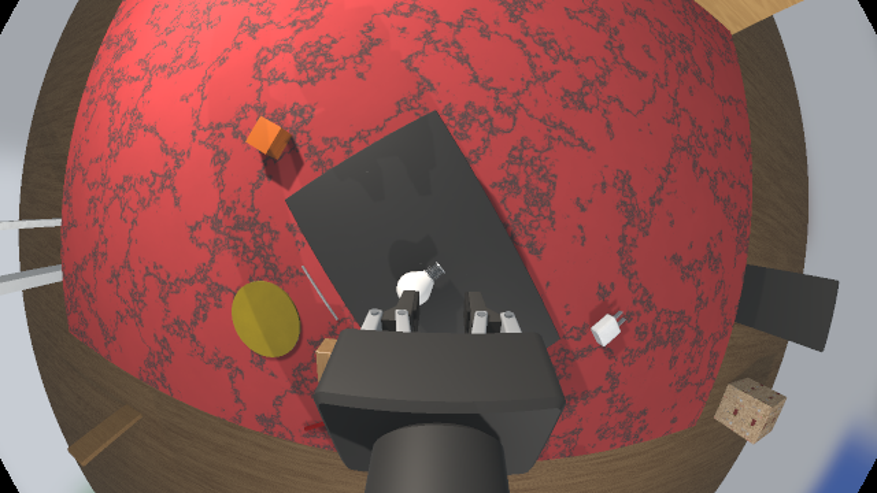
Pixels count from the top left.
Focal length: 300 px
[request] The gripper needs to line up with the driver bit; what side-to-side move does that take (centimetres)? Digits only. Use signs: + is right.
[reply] -13.0
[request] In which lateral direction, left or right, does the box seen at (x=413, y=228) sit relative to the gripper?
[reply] left
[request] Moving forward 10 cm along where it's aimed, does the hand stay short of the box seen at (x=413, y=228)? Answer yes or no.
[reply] No
